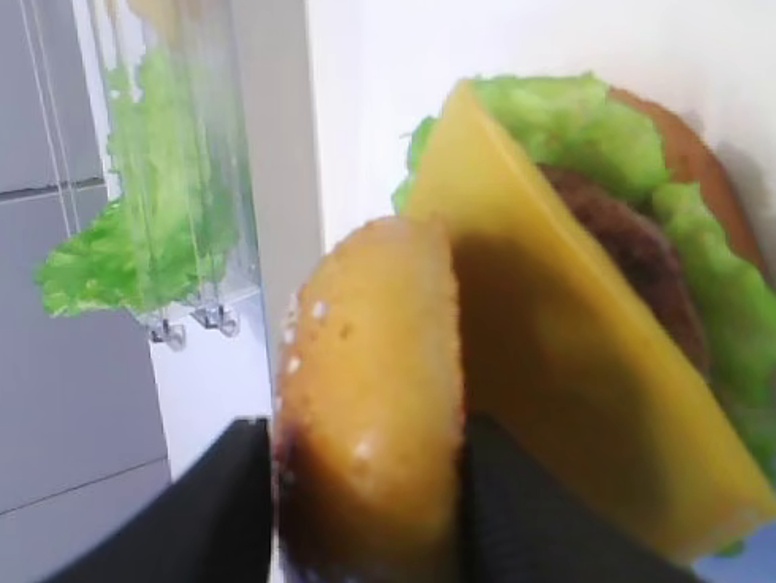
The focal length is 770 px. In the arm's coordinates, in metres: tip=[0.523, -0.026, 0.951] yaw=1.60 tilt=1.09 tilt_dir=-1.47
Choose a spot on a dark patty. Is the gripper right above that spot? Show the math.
Dark patty: at (626, 247)
Going straight down, the gripper lands at: (578, 426)
Offset right in the image ≈ -0.004 m
Offset up in the image ≈ 0.031 m
Image right, in the arm's axes = (cos(yaw), sin(yaw)) = (cos(1.60), sin(1.60)) = (-0.029, 1.000)
Image up, in the arm's axes = (-sin(yaw), cos(yaw)) = (-1.000, -0.029)
Move = offset right * image right + offset up * image up = -0.004 * (-0.029, 1.000) + 0.031 * (-1.000, -0.029) = (-0.031, -0.005) m
Target = tip + move = (0.523, -0.026) + (-0.031, -0.005) = (0.492, -0.031) m
Length of the move = sqrt((-0.031)^2 + (-0.005)^2) = 0.031 m
Lined up (within 0.02 m)? 0.031 >= 0.02, so no
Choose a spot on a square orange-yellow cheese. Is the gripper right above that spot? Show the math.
Square orange-yellow cheese: at (570, 374)
Going straight down, the gripper lands at: (578, 426)
Offset right in the image ≈ -0.003 m
Offset up in the image ≈ 0.010 m
Image right, in the arm's axes = (cos(yaw), sin(yaw)) = (cos(1.60), sin(1.60)) = (-0.029, 1.000)
Image up, in the arm's axes = (-sin(yaw), cos(yaw)) = (-1.000, -0.029)
Move = offset right * image right + offset up * image up = -0.003 * (-0.029, 1.000) + 0.010 * (-1.000, -0.029) = (-0.010, -0.003) m
Target = tip + move = (0.523, -0.026) + (-0.010, -0.003) = (0.513, -0.029) m
Length of the move = sqrt((-0.010)^2 + (-0.003)^2) = 0.010 m
Lined up (within 0.02 m)? 0.010 < 0.02, so yes
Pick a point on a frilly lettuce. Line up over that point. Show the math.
Frilly lettuce: at (729, 293)
Going straight down, the gripper lands at: (578, 426)
Offset right in the image ≈ 0.006 m
Offset up in the image ≈ 0.024 m
Image right, in the arm's axes = (cos(yaw), sin(yaw)) = (cos(1.60), sin(1.60)) = (-0.029, 1.000)
Image up, in the arm's axes = (-sin(yaw), cos(yaw)) = (-1.000, -0.029)
Move = offset right * image right + offset up * image up = 0.006 * (-0.029, 1.000) + 0.024 * (-1.000, -0.029) = (-0.024, 0.005) m
Target = tip + move = (0.523, -0.026) + (-0.024, 0.005) = (0.499, -0.021) m
Length of the move = sqrt((-0.024)^2 + 0.005^2) = 0.025 m
Lined up before moving (within 0.02 m)? 0.025 >= 0.02, so no
